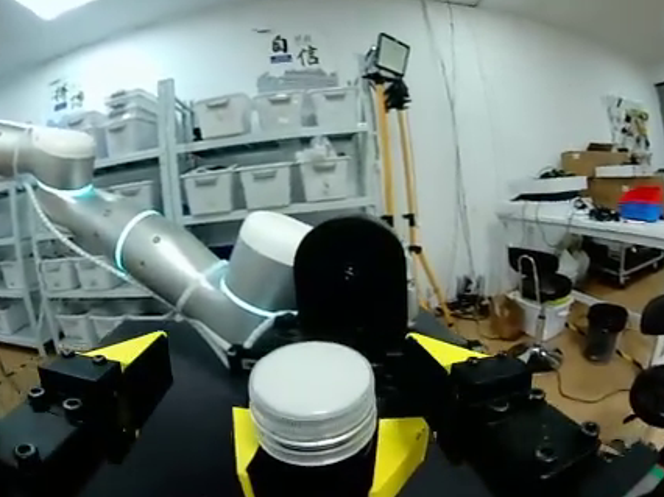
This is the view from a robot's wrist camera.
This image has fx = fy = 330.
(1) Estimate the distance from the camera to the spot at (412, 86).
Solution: ~2.24 m
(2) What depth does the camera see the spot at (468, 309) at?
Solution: ~2.44 m
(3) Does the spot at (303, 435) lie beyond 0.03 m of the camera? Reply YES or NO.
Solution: YES
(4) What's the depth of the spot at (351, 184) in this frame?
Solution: ~2.22 m
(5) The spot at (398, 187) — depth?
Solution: ~2.28 m
